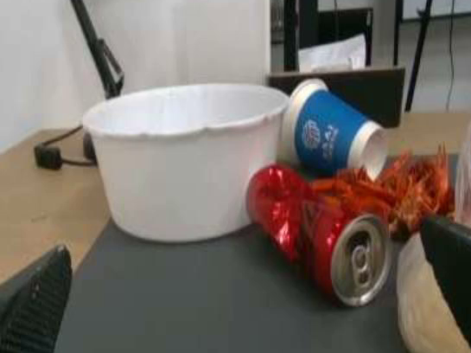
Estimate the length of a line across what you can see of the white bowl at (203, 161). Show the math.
Real size ≈ 17.5 cm
Edges: (100, 170), (275, 156)
Size in pixels = sqrt((275 - 100)^2 + (170 - 156)^2) = 176 px
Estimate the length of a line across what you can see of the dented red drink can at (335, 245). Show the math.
Real size ≈ 13.4 cm
Edges: (246, 196), (387, 275)
Size in pixels = sqrt((387 - 246)^2 + (275 - 196)^2) = 162 px
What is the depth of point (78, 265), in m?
0.407
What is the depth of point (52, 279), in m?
0.106
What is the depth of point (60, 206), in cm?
54.0
